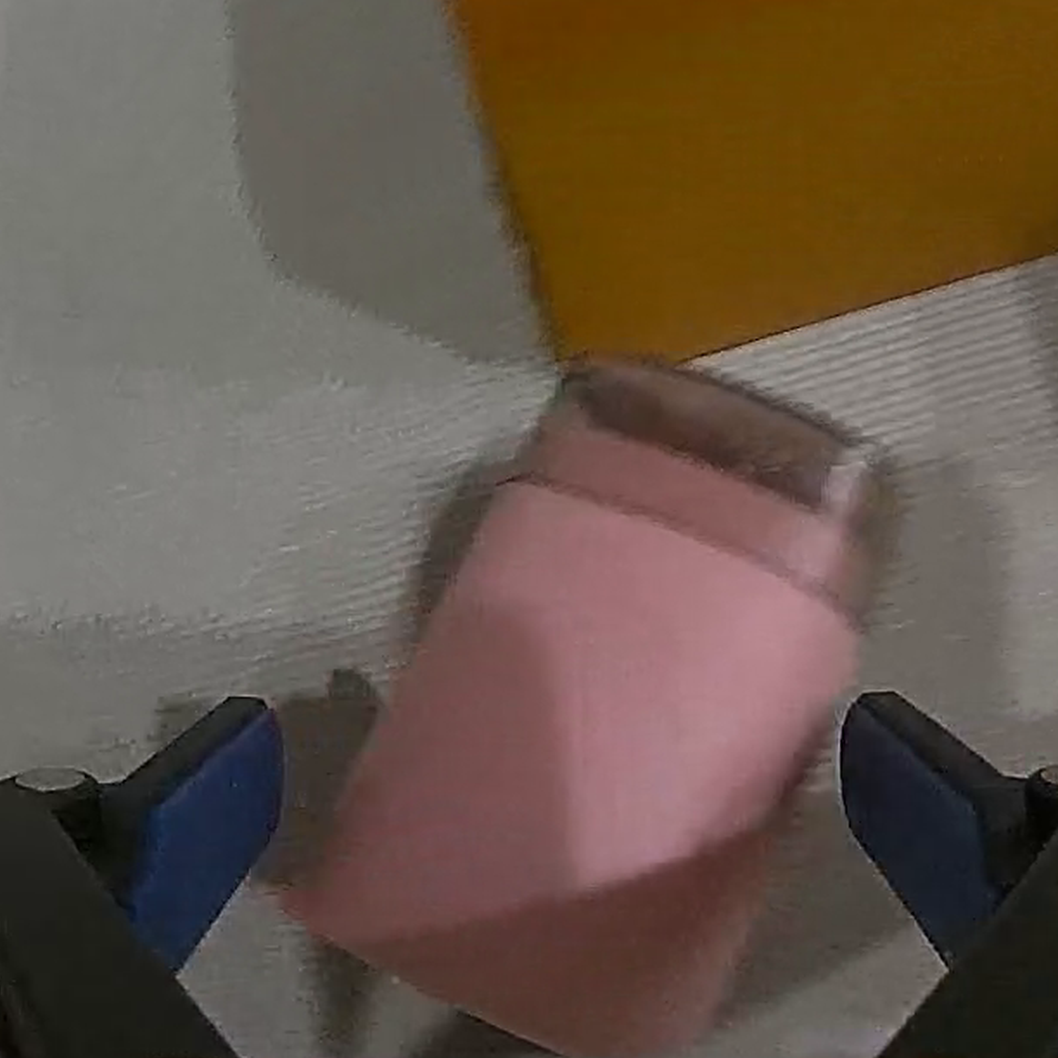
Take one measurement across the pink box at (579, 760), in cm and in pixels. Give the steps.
Real size: about 7.6 cm
Opposite edges: (461, 1010), (754, 394)
Apparent size = sqrt((754 - 461)^2 + (1010 - 394)^2) = 682 px
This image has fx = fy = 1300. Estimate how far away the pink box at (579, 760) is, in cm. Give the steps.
Depth = focal length * real size / apparent size = 1300 * 7.6 / 682 = 14.5 cm
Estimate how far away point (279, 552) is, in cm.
22.2
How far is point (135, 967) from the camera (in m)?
0.073
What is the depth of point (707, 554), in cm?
14.0
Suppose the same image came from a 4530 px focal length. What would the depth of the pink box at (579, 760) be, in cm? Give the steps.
Depth = focal length * real size / apparent size = 4530 * 7.6 / 682 = 50.5 cm
